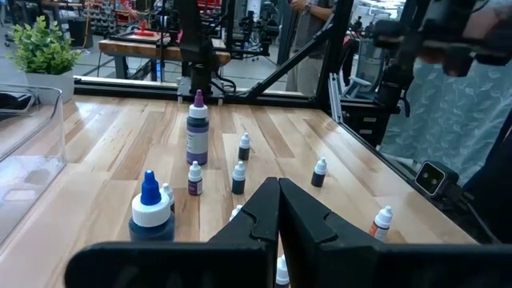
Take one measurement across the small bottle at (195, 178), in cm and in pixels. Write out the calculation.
Real span ≈ 4.8 cm
Opposite edges: (195, 161), (195, 195)
Span in the image = 195 - 161 = 34 px
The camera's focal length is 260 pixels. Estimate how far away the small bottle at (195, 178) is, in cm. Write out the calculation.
Distance = focal length * real span / span in the image = 260 * 4.8 / 34 = 36.7 cm
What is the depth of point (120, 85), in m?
0.691
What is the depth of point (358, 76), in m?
2.931
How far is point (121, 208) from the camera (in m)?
0.319
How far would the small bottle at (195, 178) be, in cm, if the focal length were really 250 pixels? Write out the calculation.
Distance = focal length * real span / span in the image = 250 * 4.8 / 34 = 35.3 cm
